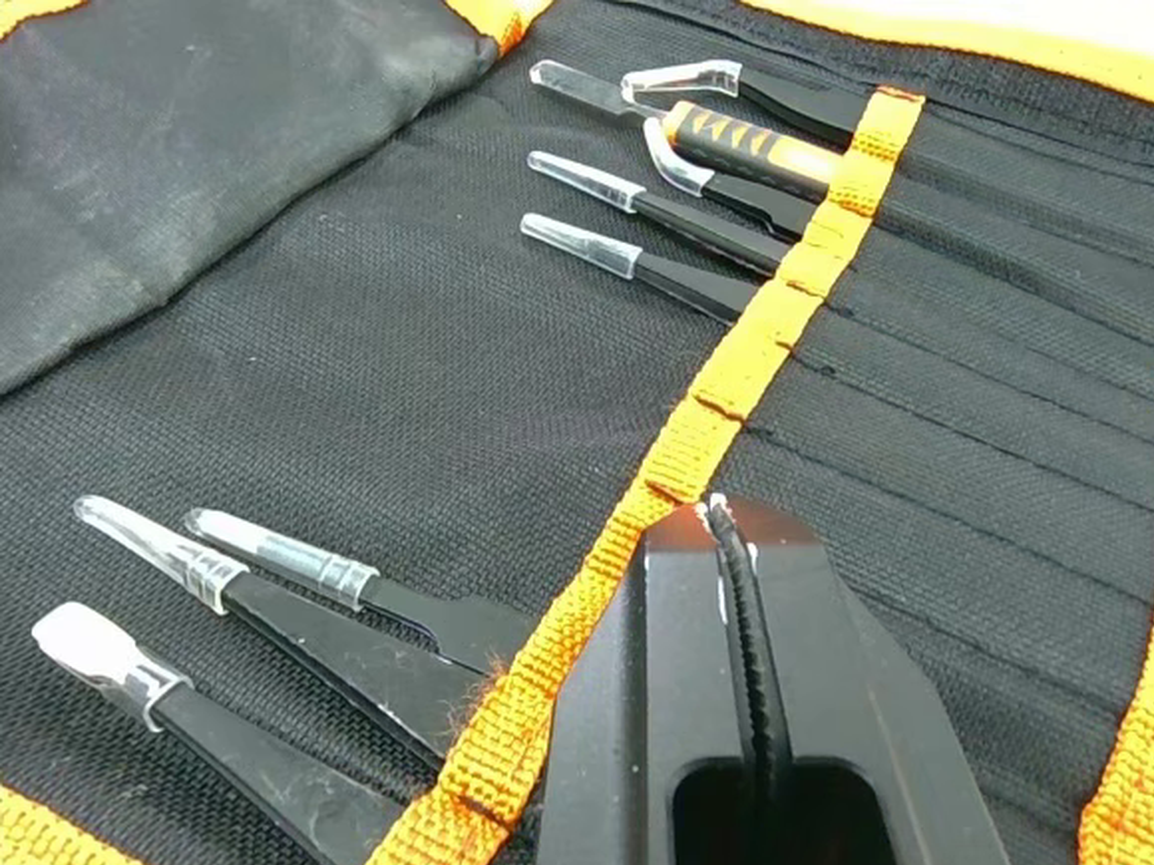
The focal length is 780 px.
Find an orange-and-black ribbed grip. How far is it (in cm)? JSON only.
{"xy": [727, 144], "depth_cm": 15.8}
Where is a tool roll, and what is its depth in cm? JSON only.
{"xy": [281, 313], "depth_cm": 13.1}
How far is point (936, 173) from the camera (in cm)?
15.6
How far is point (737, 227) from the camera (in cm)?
14.8
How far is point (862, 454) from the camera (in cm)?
11.4
